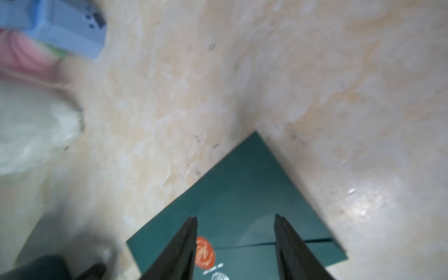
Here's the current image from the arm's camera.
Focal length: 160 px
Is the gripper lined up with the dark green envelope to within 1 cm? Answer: no
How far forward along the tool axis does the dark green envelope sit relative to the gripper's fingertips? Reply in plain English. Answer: Something like 4.3 cm.
